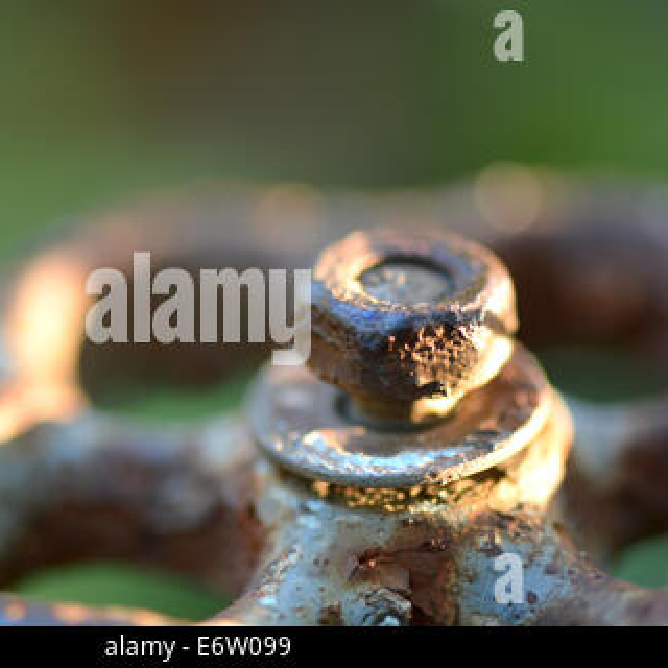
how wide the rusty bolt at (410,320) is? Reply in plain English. Roughly 14 mm.
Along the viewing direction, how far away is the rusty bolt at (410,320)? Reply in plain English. About 132 mm.
